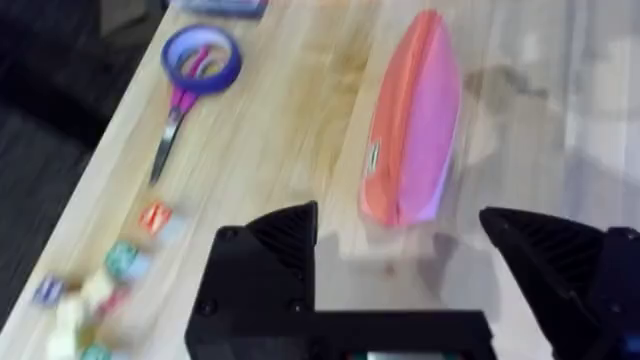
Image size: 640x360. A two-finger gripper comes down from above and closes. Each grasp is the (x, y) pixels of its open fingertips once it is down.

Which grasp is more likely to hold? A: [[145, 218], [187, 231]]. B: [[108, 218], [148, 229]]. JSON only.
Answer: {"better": "A", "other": "finger_hits_object"}

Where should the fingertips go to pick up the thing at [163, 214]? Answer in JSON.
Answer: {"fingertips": [[149, 201], [185, 245]]}

